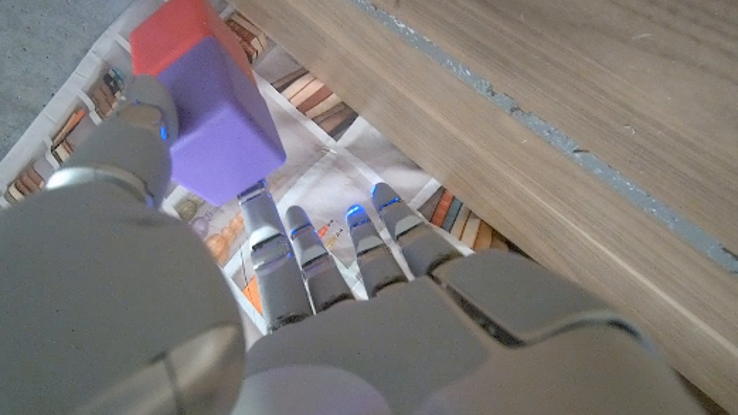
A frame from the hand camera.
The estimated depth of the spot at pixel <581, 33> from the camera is 20.8 centimetres.
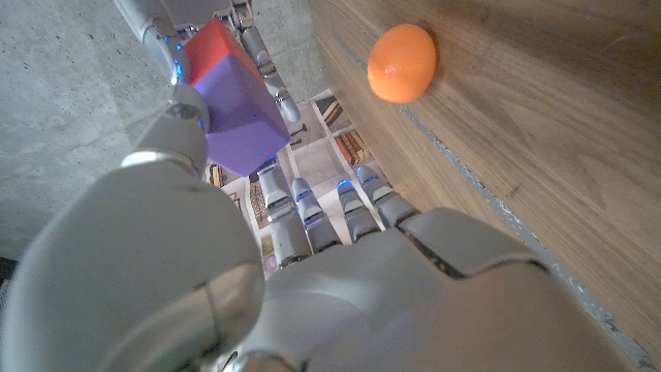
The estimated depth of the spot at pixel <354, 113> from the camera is 67.5 centimetres.
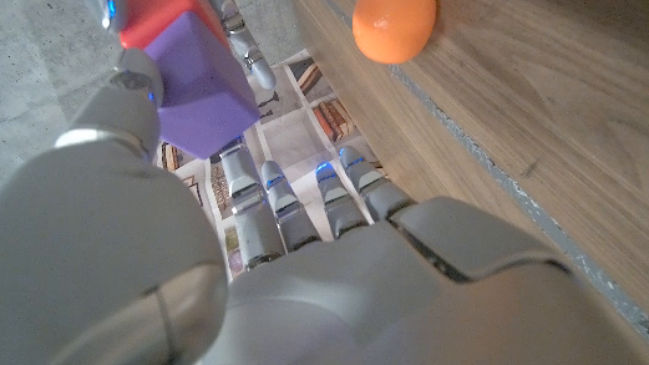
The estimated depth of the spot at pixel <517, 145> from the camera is 24.2 centimetres.
